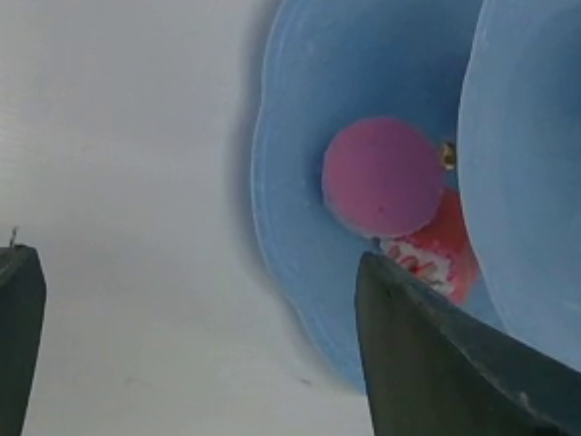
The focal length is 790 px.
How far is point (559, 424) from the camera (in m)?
0.069
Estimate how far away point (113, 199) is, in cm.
33.6
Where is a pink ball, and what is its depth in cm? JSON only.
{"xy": [384, 175], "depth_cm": 35.4}
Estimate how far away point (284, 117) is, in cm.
36.0
